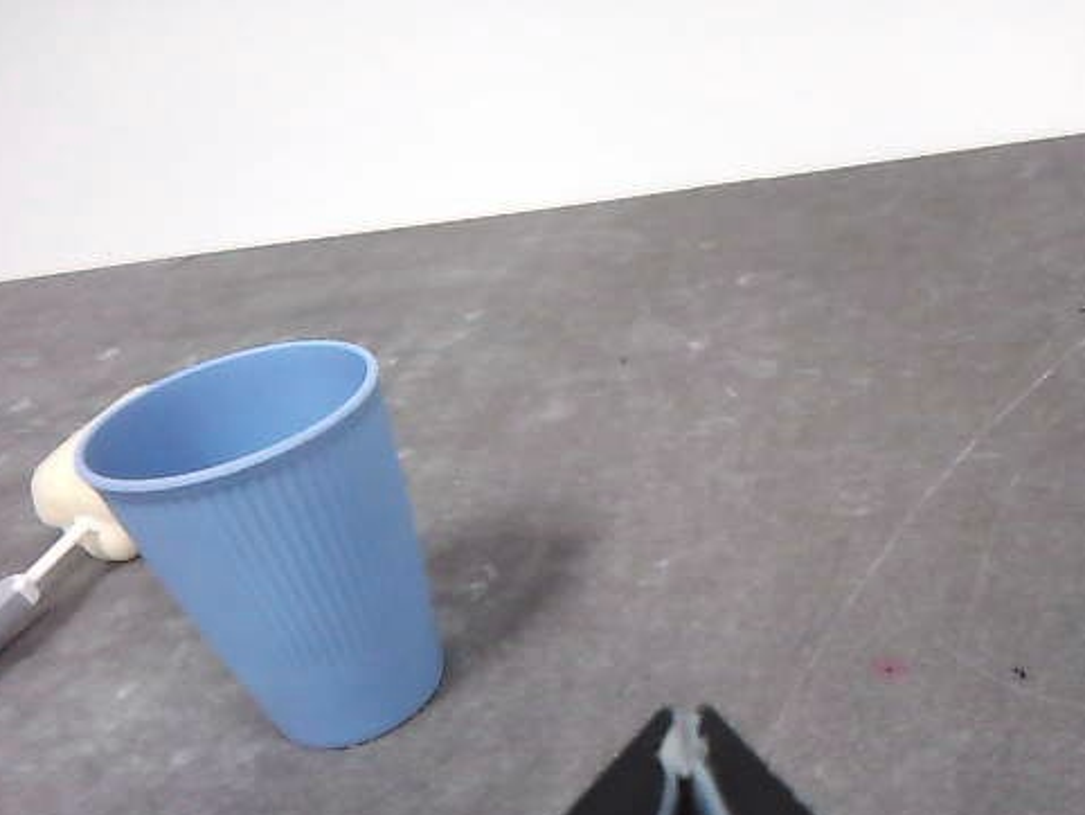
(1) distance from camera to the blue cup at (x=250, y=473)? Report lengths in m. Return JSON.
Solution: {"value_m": 0.251}
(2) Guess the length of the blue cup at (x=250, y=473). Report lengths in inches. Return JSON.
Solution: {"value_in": 4.7}
